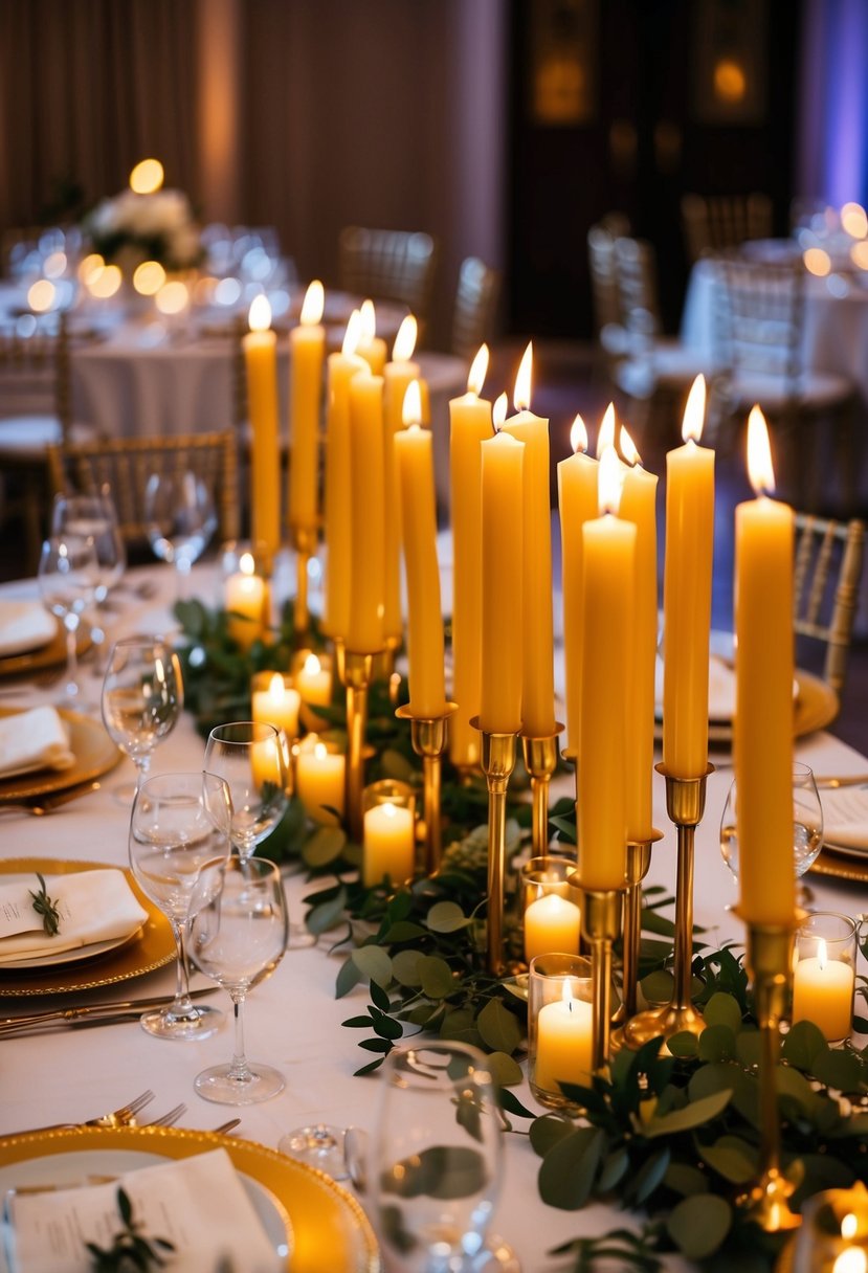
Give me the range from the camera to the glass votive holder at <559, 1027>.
Approximately 1.69 m

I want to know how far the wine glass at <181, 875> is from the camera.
Approximately 1.84 m

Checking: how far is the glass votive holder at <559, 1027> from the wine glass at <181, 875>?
Approximately 0.33 m

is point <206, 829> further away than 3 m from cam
No

